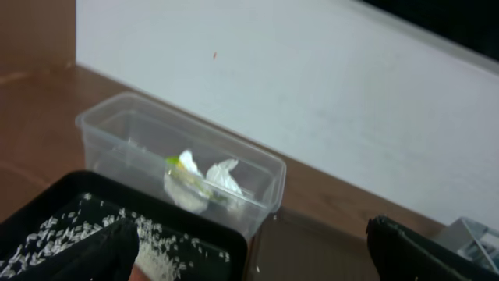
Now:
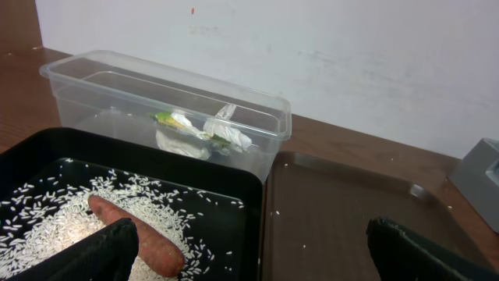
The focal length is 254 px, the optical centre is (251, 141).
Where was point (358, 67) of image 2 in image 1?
[358, 129]
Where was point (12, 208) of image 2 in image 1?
[38, 244]
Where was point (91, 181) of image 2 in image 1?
[104, 220]
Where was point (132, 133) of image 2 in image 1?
[144, 180]
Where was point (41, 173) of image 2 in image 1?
[65, 207]
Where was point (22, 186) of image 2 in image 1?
[48, 220]
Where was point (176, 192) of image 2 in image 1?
[174, 239]
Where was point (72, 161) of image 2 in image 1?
[90, 197]
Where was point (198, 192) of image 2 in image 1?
[192, 242]
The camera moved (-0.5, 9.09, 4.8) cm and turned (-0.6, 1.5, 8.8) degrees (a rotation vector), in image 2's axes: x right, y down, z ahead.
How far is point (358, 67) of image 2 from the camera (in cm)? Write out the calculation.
Same point in image 1: (358, 129)
Lens distortion: small
Corrected for the turn = (358, 129) rotated by (0.6, -1.5, -8.8) degrees = (347, 111)
Parallax in y = 111 - 67 = 44 px
Pixels from centre = 111 - 141 = -30 px
Depth = (focal length · move down - pixels from centre · move ahead) / parallax = (254 · 9.09 - (-30) · 4.8) / 44 = (2308.86 - (-144)) / 44 = 2452.86 / 44 = 55.7 cm
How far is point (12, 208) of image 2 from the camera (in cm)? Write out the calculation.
Same point in image 1: (38, 244)
Lens distortion: small
Corrected for the turn = (38, 244) rotated by (0.6, -1.5, -8.8) degrees = (46, 275)
Parallax in y = 275 - 208 = 67 px
Pixels from centre = 275 - 141 = 134 px
Depth = (focal length · move down - pixels from centre · move ahead) / parallax = (254 · 9.09 - 134 · 4.8) / 67 = (2308.86 - 643.2) / 67 = 1665.66 / 67 = 24.9 cm
